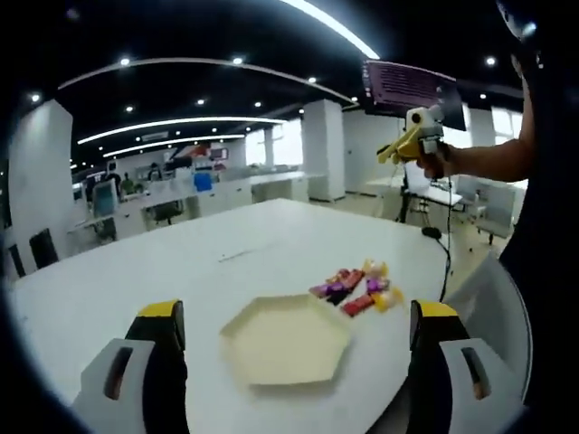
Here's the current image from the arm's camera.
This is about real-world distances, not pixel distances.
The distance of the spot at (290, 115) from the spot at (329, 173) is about 241.2 cm.
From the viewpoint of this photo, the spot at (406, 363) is 21.1 cm away.
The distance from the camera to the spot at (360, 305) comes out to 35.8 cm.
